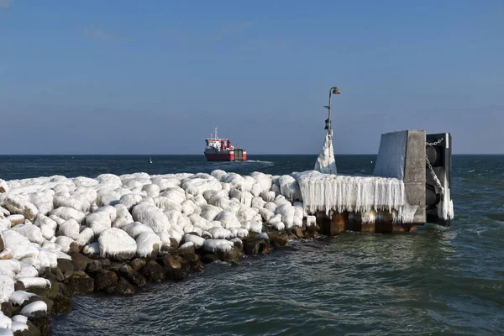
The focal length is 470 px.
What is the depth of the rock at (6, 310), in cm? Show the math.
Edges: (8, 301), (8, 317)
True size ~ 26.7 cm
Size in the image = 317 - 301 = 16 px
Distance from the camera = focal length * true size / size in the image = 470 * 26.7 / 16 = 784.3 cm
